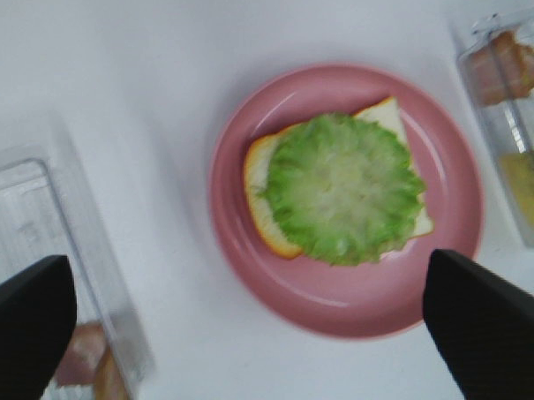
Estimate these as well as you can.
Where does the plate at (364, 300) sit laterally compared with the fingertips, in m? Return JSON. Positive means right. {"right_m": 0.091}
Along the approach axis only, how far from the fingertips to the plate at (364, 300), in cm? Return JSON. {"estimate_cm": 17.7}
